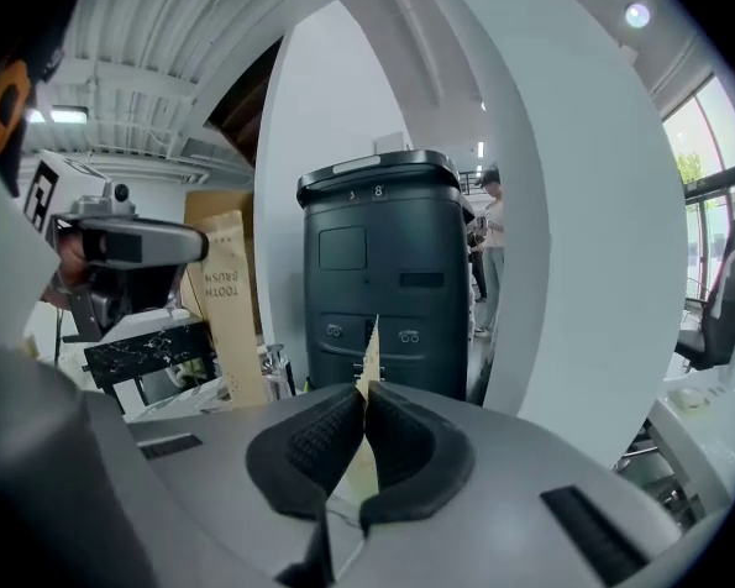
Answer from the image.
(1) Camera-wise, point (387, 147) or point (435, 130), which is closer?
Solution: Point (387, 147).
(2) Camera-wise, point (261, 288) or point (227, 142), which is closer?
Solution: Point (261, 288).
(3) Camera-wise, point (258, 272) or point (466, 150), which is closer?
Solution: Point (258, 272).
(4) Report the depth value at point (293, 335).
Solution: 0.81 meters.
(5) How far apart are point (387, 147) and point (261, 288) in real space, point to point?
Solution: 1.53 meters.
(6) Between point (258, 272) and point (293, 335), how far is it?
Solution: 0.32 meters.
